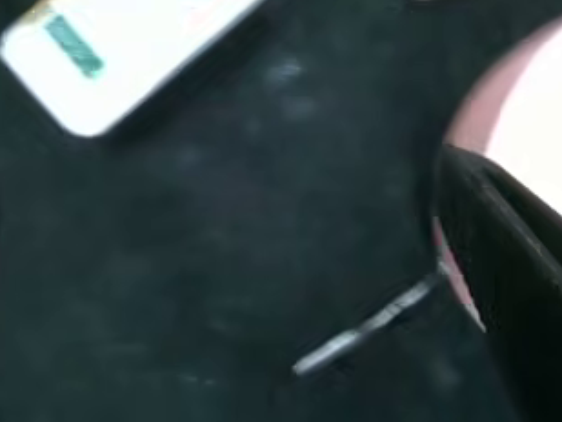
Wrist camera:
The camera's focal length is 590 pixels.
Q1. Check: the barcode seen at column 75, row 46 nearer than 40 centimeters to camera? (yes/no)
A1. yes

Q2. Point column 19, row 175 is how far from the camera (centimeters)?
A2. ~21.2 centimeters

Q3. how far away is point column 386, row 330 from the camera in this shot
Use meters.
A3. ~0.268 meters

